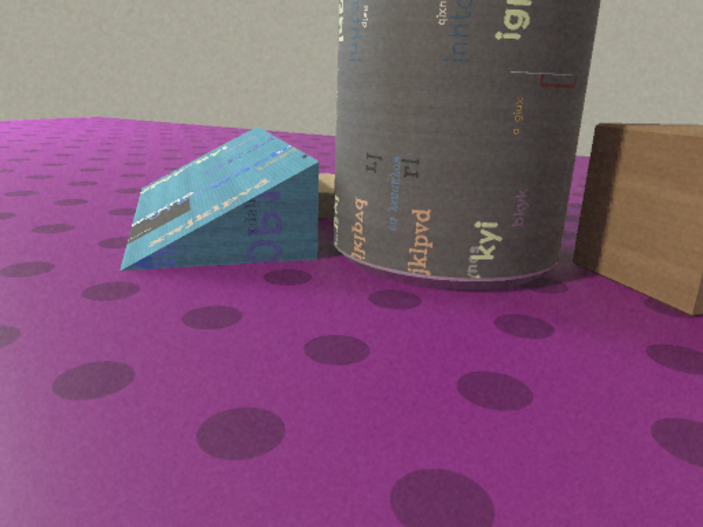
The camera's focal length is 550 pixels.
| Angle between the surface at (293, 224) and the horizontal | 90° |
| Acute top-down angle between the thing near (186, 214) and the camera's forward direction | 18° |
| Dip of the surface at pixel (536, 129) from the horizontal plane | 90° |
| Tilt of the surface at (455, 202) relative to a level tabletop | 90° |
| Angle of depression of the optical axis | 18° |
